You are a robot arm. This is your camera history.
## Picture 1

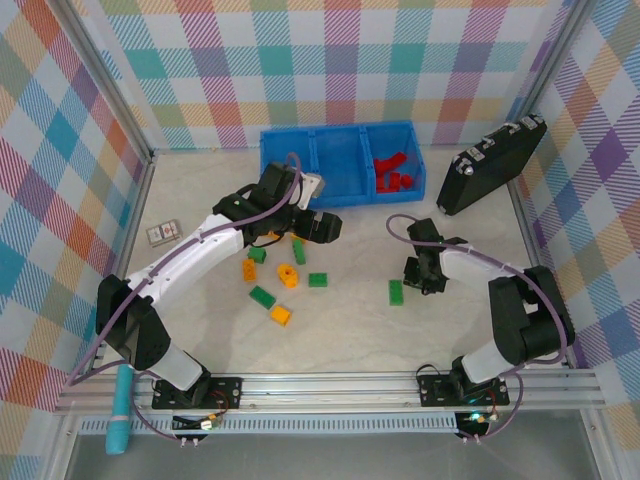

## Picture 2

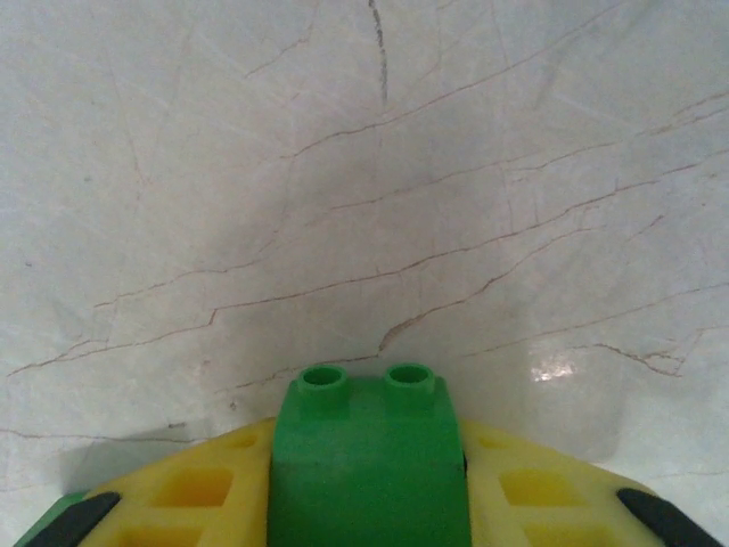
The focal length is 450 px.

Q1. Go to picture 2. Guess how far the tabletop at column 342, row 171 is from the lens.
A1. 8.2 centimeters

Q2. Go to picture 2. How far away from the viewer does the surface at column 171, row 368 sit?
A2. 9.5 centimeters

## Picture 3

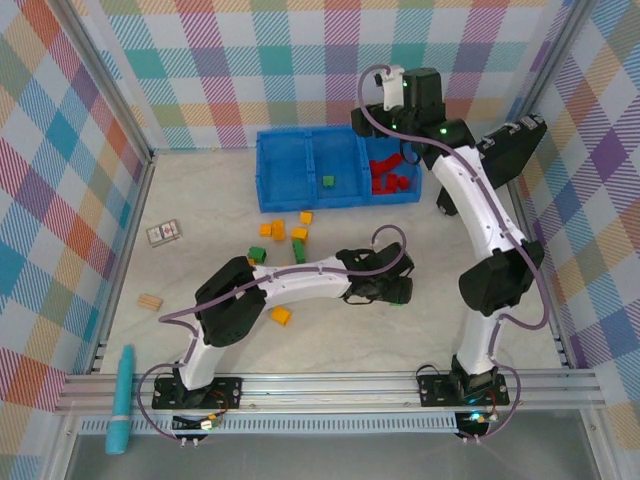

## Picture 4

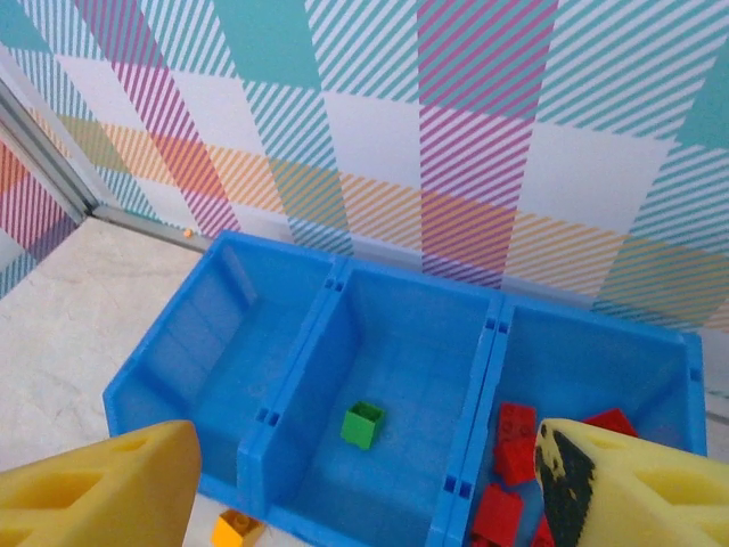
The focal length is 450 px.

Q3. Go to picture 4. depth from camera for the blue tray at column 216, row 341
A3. 51.0 centimeters

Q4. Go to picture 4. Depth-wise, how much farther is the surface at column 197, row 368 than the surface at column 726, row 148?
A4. 21.1 centimeters

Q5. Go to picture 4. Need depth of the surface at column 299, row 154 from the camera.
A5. 45.4 centimeters

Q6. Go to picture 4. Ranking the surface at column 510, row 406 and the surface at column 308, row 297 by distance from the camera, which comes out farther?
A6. the surface at column 308, row 297

